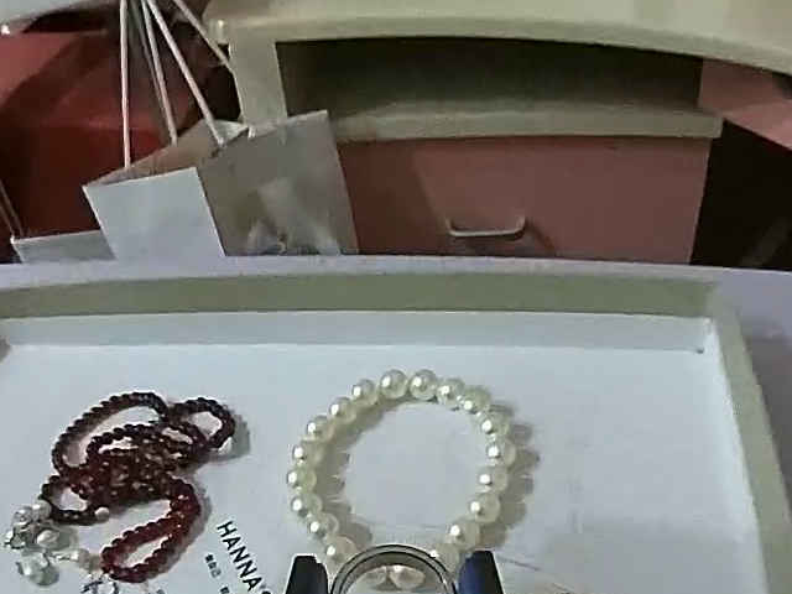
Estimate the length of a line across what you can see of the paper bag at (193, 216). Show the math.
Physical span ≈ 19.8 cm
Edge pixels: (102, 239), (343, 181)
Span in the image = √((343 − 102)² + (239 − 181)²) = 248 px
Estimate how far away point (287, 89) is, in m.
0.553
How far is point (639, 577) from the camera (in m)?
0.194
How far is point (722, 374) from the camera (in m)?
0.223
